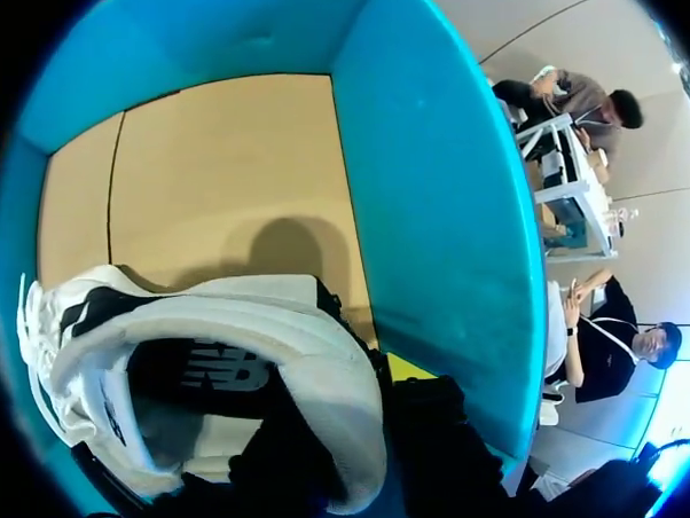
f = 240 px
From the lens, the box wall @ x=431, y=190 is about 10 cm away.
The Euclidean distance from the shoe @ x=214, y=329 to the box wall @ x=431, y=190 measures 10 cm.
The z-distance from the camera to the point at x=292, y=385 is 7 cm.
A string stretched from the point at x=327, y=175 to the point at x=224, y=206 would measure 8 cm.
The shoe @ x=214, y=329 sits 7 cm from the camera.
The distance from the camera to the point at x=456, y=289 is 10 cm.
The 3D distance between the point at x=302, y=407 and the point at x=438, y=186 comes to 10 cm.
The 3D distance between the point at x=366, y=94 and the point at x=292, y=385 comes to 17 cm.
